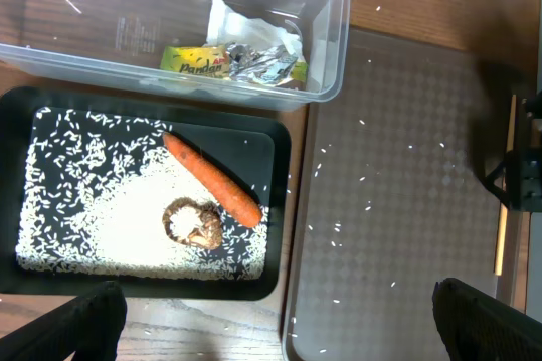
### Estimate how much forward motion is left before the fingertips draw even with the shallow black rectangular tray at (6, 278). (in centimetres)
Roughly 17.0 centimetres.

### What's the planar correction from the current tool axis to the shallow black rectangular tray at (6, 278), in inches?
Left: 10.5 inches, down: 6.0 inches.

